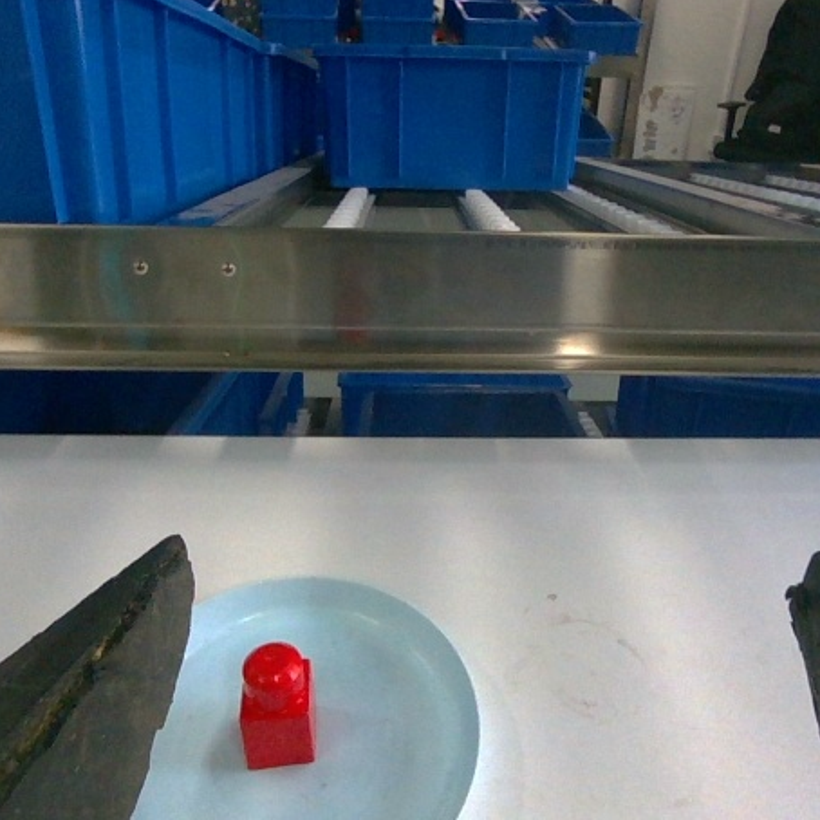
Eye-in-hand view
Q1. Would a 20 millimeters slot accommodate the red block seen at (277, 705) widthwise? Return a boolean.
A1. false

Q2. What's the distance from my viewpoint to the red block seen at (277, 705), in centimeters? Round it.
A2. 31 centimeters

